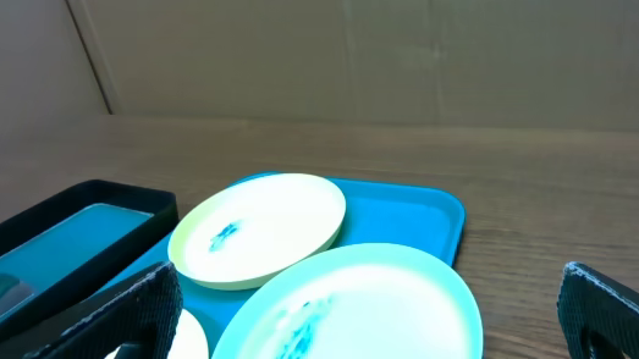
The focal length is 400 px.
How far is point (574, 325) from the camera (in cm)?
8.8
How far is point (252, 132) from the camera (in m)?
0.72
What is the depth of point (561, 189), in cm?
43.6
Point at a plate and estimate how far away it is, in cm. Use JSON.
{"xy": [369, 302], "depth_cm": 31.6}
